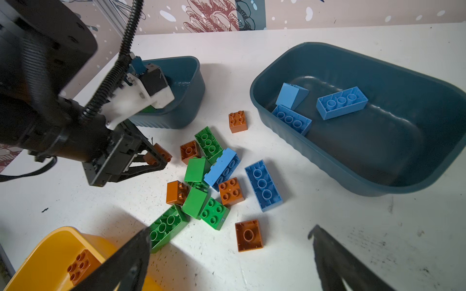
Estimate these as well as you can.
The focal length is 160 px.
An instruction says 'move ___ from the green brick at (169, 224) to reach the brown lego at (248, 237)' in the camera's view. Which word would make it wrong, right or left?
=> left
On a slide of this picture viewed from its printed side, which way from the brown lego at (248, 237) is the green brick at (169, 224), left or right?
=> left
